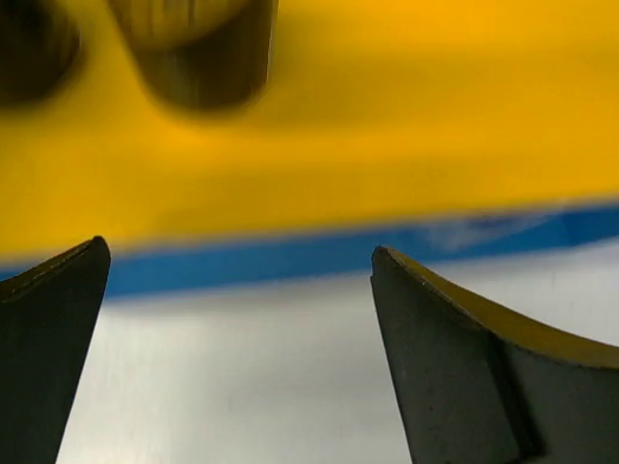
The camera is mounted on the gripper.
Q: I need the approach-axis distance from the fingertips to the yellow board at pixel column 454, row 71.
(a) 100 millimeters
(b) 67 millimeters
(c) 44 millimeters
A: a
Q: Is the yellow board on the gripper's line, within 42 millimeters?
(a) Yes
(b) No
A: b
